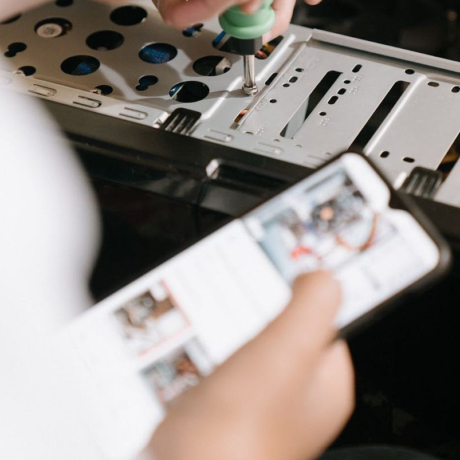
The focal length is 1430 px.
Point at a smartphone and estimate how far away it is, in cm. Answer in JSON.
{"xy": [244, 293], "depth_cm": 57.1}
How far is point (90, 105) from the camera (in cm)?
65.1
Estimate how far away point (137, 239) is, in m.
0.655
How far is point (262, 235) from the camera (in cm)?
58.3
